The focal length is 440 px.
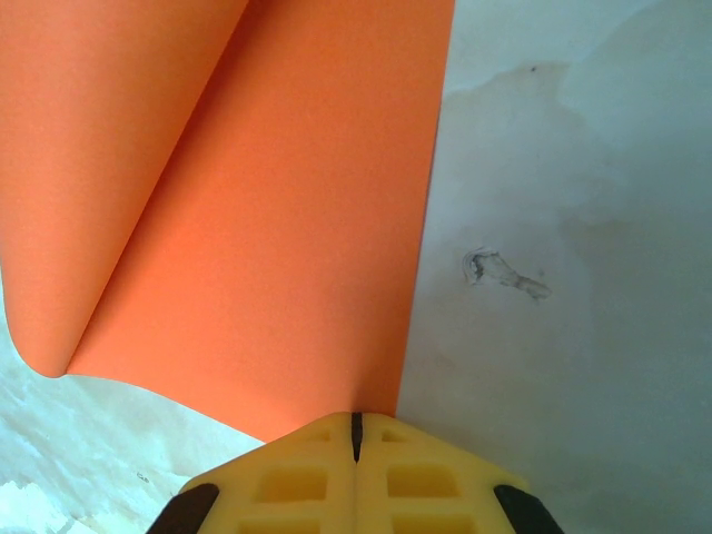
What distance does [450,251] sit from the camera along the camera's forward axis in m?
0.07

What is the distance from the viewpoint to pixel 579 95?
0.194 ft

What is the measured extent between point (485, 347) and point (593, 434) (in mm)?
22

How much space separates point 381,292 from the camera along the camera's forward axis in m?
0.08

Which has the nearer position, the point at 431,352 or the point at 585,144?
the point at 585,144

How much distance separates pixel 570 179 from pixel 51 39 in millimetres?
77

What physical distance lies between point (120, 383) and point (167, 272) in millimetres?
50

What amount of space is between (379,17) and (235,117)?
3.2 cm

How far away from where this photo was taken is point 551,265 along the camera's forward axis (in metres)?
0.07

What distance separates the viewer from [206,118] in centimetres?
8.4

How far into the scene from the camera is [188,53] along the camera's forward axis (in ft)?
0.22

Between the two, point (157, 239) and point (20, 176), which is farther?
point (157, 239)

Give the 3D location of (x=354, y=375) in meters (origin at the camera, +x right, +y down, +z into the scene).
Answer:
(0.000, 0.021, 0.089)

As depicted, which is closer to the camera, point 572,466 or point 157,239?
point 572,466

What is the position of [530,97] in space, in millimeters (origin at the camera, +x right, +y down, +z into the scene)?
(25, -25, 62)

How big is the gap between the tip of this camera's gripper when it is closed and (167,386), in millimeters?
57

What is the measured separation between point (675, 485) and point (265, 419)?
0.08m

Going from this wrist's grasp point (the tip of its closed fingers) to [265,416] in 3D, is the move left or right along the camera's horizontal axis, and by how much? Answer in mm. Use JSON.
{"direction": "left", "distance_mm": 22}

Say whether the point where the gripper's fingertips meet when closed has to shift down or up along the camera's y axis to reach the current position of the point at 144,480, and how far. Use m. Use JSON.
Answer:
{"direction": "down", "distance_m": 0.032}

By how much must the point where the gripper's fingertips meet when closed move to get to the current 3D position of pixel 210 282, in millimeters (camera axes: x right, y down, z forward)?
(-33, -33, 4)

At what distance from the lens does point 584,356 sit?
0.227ft

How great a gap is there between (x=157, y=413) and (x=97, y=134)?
0.09 metres

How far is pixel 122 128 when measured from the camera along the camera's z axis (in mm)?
71

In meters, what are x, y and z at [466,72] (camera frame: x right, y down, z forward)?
(0.016, -0.029, 0.064)

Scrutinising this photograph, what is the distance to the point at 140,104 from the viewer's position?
0.07 metres
